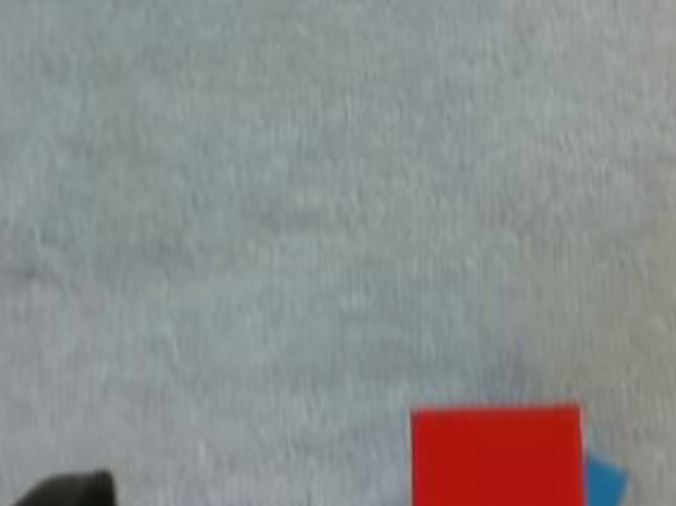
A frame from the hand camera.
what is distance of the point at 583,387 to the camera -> It's about 401 mm away.
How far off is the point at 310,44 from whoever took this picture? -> That's 438 mm.
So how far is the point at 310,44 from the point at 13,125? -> My estimate is 91 mm.
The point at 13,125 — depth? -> 437 mm or so.
